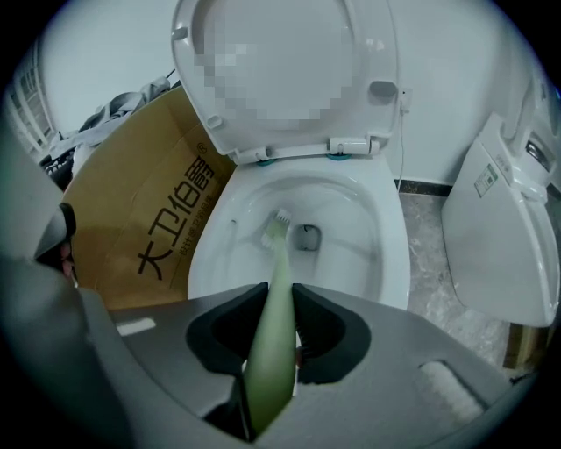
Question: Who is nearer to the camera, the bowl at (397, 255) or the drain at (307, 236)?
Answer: the bowl

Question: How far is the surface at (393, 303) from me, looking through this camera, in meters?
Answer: ~0.113 meters

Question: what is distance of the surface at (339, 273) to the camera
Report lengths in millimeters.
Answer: ~264 millimeters

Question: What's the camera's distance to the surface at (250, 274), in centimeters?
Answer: ~29.2 centimeters

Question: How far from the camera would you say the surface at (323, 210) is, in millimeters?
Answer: ~325 millimeters

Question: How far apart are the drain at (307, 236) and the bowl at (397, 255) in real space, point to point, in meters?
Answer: ~0.343 meters

